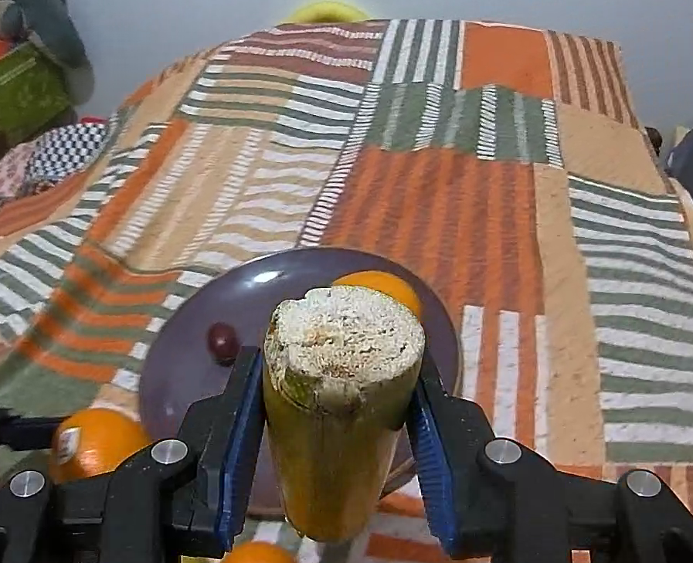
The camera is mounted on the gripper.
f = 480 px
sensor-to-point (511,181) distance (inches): 15.9
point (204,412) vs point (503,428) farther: point (503,428)
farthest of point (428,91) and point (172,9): point (172,9)
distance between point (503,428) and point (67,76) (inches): 70.8
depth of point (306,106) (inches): 19.3
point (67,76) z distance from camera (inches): 55.5
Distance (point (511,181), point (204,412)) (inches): 14.9
